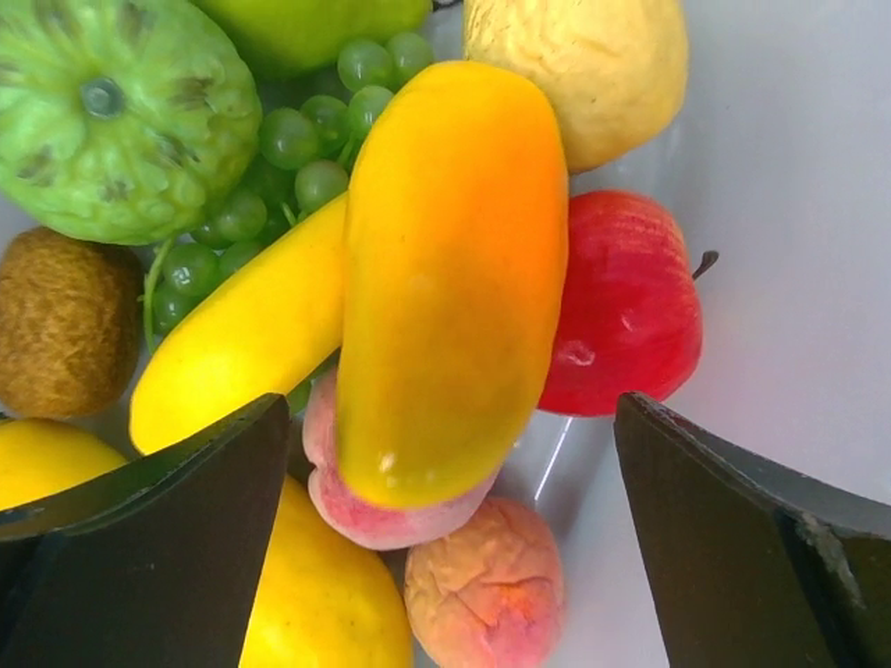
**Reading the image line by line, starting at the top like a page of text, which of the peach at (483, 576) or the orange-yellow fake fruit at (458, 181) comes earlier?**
the orange-yellow fake fruit

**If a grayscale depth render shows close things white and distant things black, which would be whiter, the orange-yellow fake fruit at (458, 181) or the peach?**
the orange-yellow fake fruit

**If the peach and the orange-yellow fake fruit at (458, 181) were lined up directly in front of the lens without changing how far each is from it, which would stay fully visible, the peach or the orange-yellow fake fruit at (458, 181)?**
the orange-yellow fake fruit

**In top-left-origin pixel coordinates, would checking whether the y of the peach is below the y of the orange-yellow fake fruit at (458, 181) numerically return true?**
no

